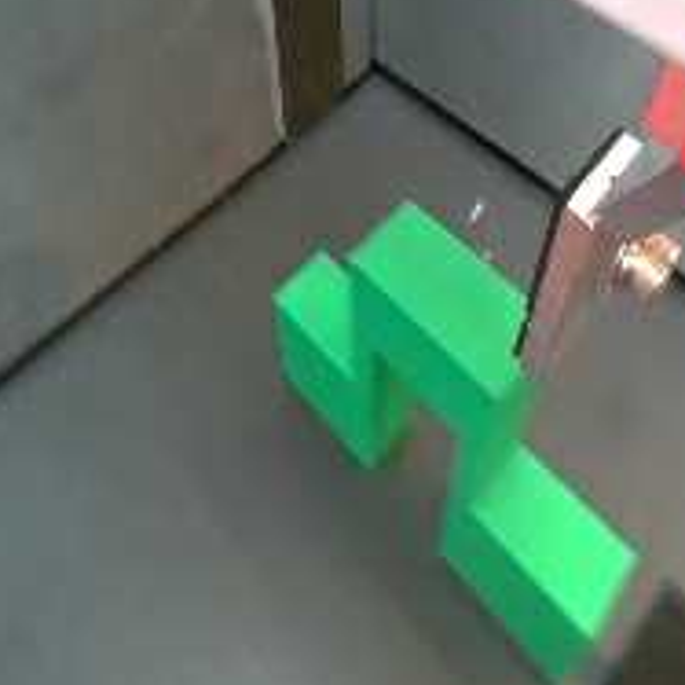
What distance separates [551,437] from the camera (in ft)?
0.88

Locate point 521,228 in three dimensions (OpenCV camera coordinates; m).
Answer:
(0.107, -0.051, 0.334)

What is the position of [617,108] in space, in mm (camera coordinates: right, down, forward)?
(157, -100, 315)

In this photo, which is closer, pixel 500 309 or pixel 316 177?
pixel 500 309

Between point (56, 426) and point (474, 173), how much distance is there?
25.8 cm

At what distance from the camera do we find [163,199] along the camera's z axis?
12.94 inches

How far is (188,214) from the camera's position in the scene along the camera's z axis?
337mm

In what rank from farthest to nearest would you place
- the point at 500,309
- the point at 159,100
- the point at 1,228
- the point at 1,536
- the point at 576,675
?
the point at 159,100 → the point at 1,228 → the point at 1,536 → the point at 576,675 → the point at 500,309

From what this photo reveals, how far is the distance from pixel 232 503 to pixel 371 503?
6.2 cm

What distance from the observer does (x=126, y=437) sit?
278 mm

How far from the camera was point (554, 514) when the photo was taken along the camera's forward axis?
0.20m

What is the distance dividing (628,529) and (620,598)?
2.5 centimetres

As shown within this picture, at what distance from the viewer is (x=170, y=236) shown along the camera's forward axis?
0.34 m

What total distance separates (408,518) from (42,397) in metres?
0.18

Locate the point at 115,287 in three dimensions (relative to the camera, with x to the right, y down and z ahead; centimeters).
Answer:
(-12.4, -2.3, 32.2)

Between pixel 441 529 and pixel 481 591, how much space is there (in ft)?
0.09

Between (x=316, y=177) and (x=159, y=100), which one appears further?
(x=316, y=177)

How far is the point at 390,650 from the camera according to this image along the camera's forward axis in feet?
0.75

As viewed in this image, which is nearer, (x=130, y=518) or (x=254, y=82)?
(x=130, y=518)

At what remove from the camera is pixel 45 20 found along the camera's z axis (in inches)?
11.58

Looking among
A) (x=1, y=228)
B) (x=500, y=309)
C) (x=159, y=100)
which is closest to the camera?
(x=500, y=309)

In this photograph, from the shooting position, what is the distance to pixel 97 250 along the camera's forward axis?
0.31 metres

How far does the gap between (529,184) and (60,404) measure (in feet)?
0.92
